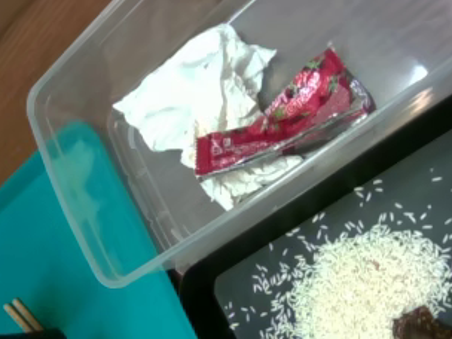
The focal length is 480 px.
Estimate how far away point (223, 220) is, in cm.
32.1
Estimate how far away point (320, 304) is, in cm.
37.0
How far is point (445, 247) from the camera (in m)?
0.324
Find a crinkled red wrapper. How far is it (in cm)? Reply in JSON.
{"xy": [324, 97], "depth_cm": 35.1}
